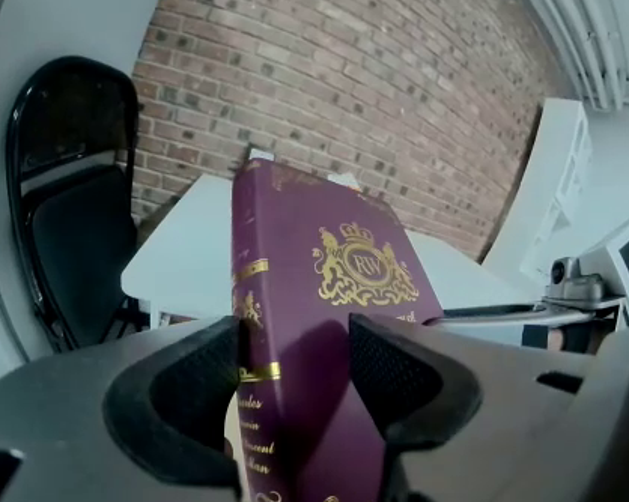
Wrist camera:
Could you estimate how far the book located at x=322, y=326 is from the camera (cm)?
11 cm.
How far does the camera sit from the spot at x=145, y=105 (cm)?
52 cm.
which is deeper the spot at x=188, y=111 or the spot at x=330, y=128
The spot at x=330, y=128.
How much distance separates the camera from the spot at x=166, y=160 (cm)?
63 cm.
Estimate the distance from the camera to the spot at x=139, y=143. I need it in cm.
57 cm.
